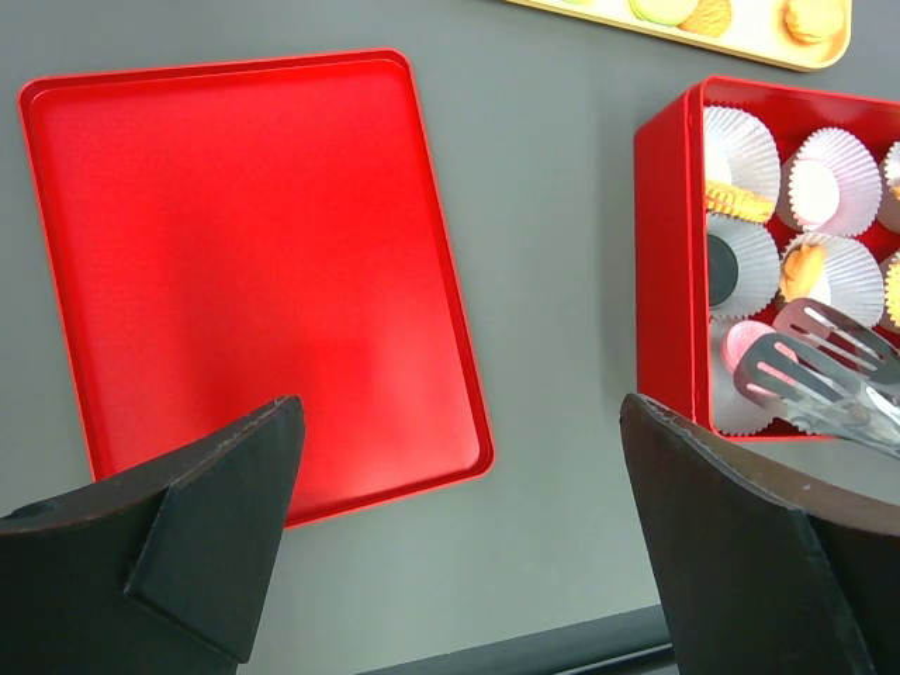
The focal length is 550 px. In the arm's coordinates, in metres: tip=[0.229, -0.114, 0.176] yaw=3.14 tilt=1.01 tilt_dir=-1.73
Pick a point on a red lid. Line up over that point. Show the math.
Red lid: at (248, 246)
Going straight down, the gripper lands at: (394, 408)
Gap right in the picture ~ -0.081 m
Gap up in the picture ~ 0.086 m
Picture right, in the arm's axes = (cos(yaw), sin(yaw)) = (cos(3.14), sin(3.14)) = (-1.000, 0.002)
Picture up, in the arm's axes = (-sin(yaw), cos(yaw)) = (-0.002, -1.000)
Move = gap right * picture right + gap up * picture up = -0.081 * (-1.000, 0.002) + 0.086 * (-0.002, -1.000) = (0.081, -0.086) m
Target = tip + move = (0.229, -0.114) + (0.081, -0.086) = (0.310, -0.200) m
Distance to move = sqrt(0.081**2 + (-0.086)**2) = 0.118 m
Lined up before the move (within 0.02 m)? 0.118 >= 0.02, so no
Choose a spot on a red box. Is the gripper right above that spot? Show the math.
Red box: at (670, 210)
Going straight down, the gripper lands at: (394, 408)
Gap right in the picture ~ 0.152 m
Gap up in the picture ~ 0.112 m
Picture right, in the arm's axes = (cos(yaw), sin(yaw)) = (cos(3.14), sin(3.14)) = (-1.000, 0.002)
Picture up, in the arm's axes = (-sin(yaw), cos(yaw)) = (-0.002, -1.000)
Move = gap right * picture right + gap up * picture up = 0.152 * (-1.000, 0.002) + 0.112 * (-0.002, -1.000) = (-0.152, -0.112) m
Target = tip + move = (0.229, -0.114) + (-0.152, -0.112) = (0.077, -0.226) m
Distance to move = sqrt((-0.152)**2 + (-0.112)**2) = 0.189 m
Lined up (within 0.02 m)? 0.189 >= 0.02, so no
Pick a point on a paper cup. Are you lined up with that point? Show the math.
Paper cup: at (748, 239)
Going straight down, the gripper lands at: (394, 408)
Gap right in the picture ~ 0.217 m
Gap up in the picture ~ 0.103 m
Picture right, in the arm's axes = (cos(yaw), sin(yaw)) = (cos(3.14), sin(3.14)) = (-1.000, 0.002)
Picture up, in the arm's axes = (-sin(yaw), cos(yaw)) = (-0.002, -1.000)
Move = gap right * picture right + gap up * picture up = 0.217 * (-1.000, 0.002) + 0.103 * (-0.002, -1.000) = (-0.217, -0.103) m
Target = tip + move = (0.229, -0.114) + (-0.217, -0.103) = (0.012, -0.217) m
Distance to move = sqrt((-0.217)**2 + (-0.103)**2) = 0.240 m
Lined up (within 0.02 m)? 0.240 >= 0.02, so no
